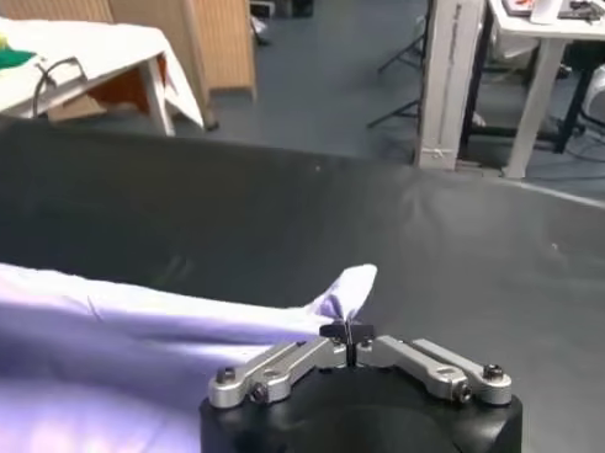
lens-to-pixel (495, 94) distance	2.72 m
estimated depth of pixel (468, 115)	2.01 m
depth of pixel (249, 96)	2.88 m
pixel (285, 144) depth value	2.30 m
distance from pixel (468, 115) to pixel (285, 144)	0.99 m
front-most of pixel (440, 262), pixel (362, 175)	Pixel (440, 262)
